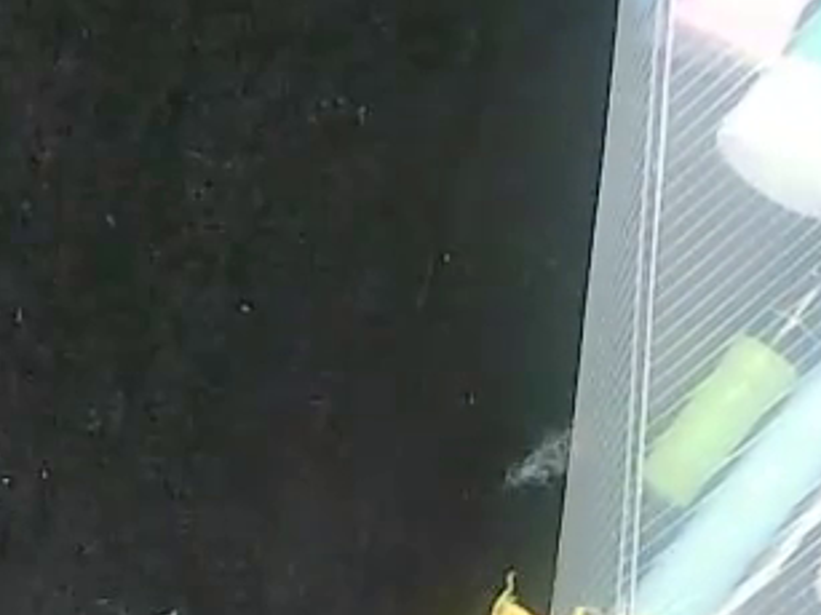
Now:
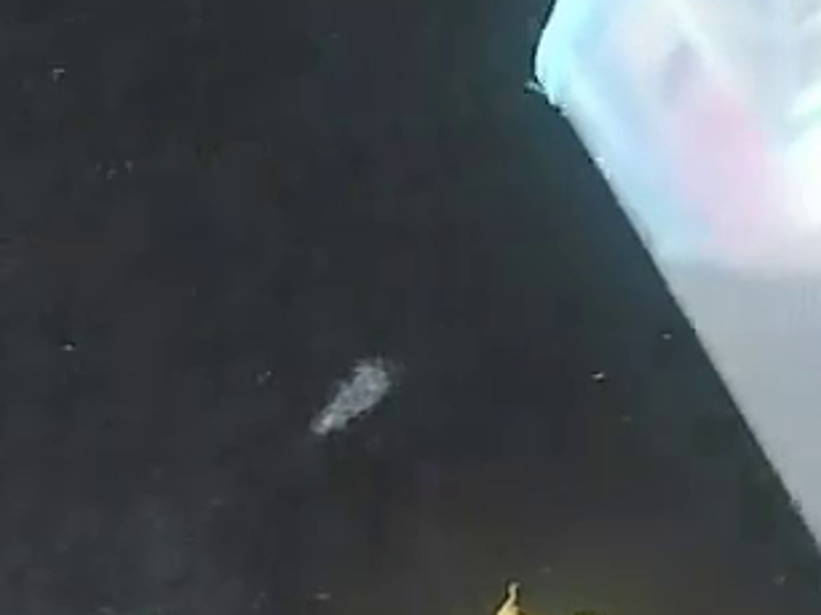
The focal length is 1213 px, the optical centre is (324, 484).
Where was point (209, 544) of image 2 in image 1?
[350, 565]
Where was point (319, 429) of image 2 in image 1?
[522, 465]
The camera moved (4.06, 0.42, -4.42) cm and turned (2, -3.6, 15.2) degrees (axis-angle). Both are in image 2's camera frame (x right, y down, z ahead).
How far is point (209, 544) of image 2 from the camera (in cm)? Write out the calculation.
Match in image 1: (350, 565)
Lens distortion: small
With the camera's turn undone = (350, 565) rotated by (-2, 3.6, -15.2) degrees = (452, 588)
Shift in x = 452 - 209 = 243 px
Pixels from centre = 452 - 324 = 128 px
Depth = (focal length × move right - pixels from centre × move ahead) / shift = (1213 × 4.06 - 128 × (-4.42)) / 243 = (4924.78 - (-565.76)) / 243 = 5490.54 / 243 = 22.6 cm
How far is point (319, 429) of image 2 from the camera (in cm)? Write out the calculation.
Match in image 1: (522, 465)
Lens distortion: small
With the camera's turn undone = (522, 465) rotated by (-2, 3.6, -15.2) degrees = (594, 445)
Shift in x = 594 - 319 = 275 px
Pixels from centre = 594 - 324 = 270 px
Depth = (focal length × move right - pixels from centre × move ahead) / shift = (1213 × 4.06 - 270 × (-4.42)) / 275 = (4924.78 - (-1193.4)) / 275 = 6118.18 / 275 = 22.2 cm
